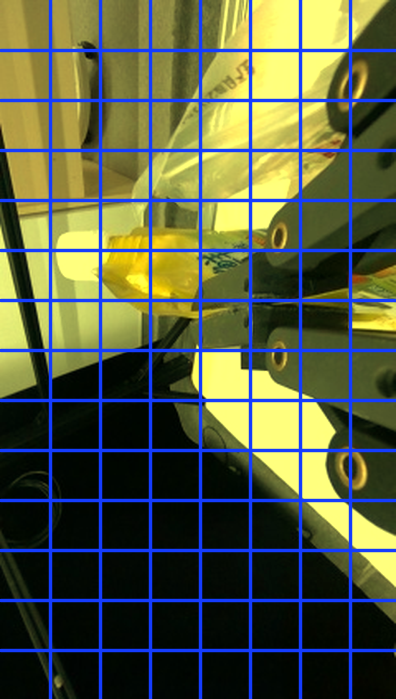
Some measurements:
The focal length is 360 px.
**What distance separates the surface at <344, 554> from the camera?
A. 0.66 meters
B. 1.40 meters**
B

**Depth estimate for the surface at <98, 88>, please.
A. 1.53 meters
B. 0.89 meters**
A

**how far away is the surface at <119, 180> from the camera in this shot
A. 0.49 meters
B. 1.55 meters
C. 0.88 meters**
B

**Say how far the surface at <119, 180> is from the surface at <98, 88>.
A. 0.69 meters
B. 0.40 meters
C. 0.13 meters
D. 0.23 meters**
B

